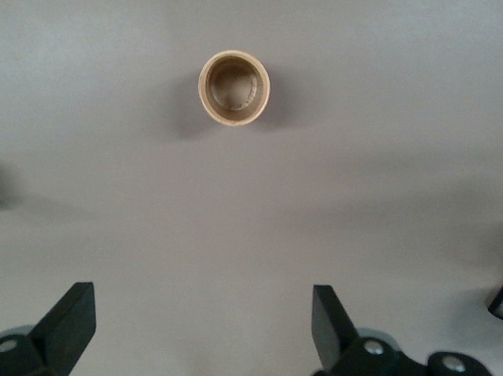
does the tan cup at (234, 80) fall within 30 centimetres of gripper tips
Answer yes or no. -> No
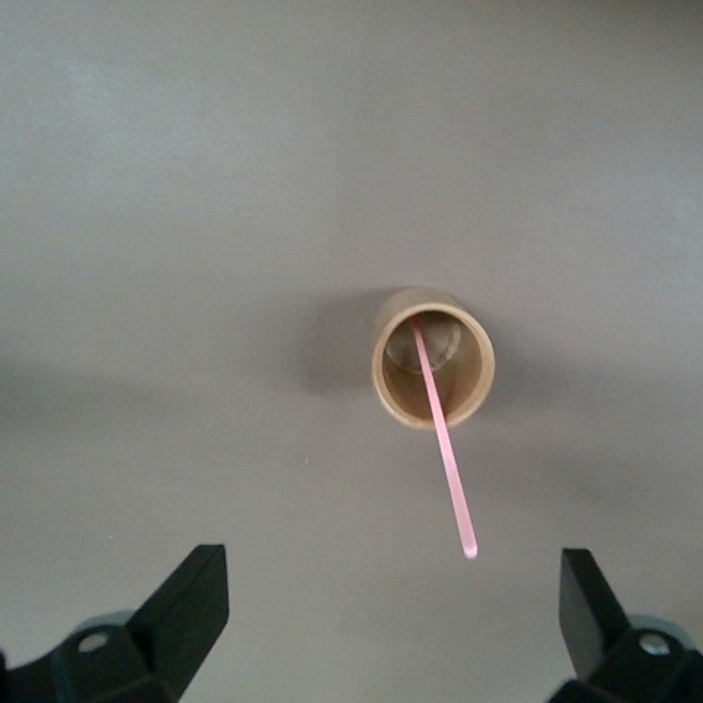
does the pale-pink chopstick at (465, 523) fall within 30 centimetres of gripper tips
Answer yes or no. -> Yes
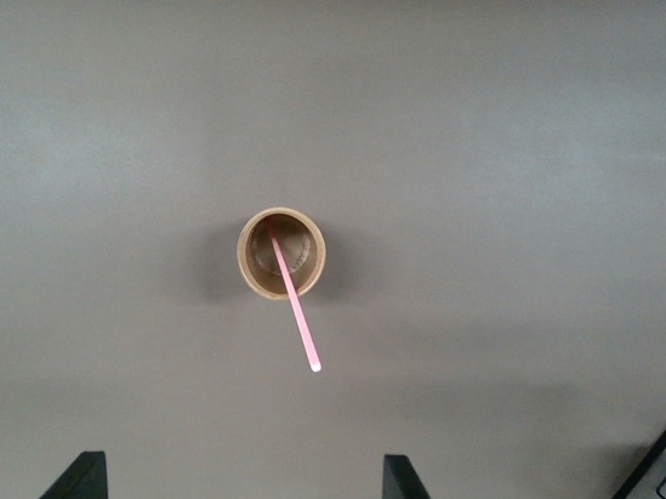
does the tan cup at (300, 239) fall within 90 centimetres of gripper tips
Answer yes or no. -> Yes
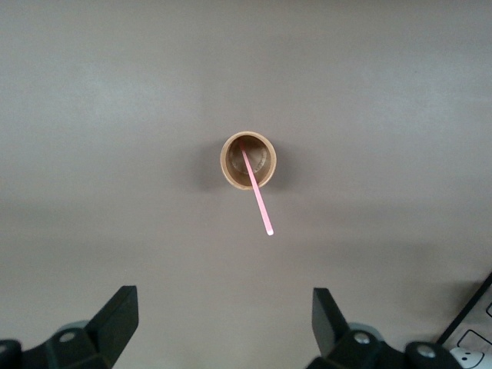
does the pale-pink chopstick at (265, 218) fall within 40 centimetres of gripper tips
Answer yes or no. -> Yes
